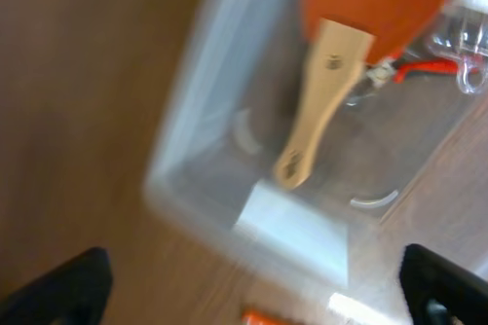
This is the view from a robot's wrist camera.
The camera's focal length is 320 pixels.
Q: If a rail moved the gripper sideways until it reached the wooden handle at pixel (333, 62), would it carry the gripper left or right in the camera image? Format: JSON
A: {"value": "right"}
Q: Would the horizontal pixel coordinate of the centre be smaller than that of the wooden handle? Format: JSON
A: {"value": "yes"}
Q: If only the gripper can be moved, which way, left or right, should it go in the camera image to line up with the orange scraper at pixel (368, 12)? Format: JSON
A: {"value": "right"}
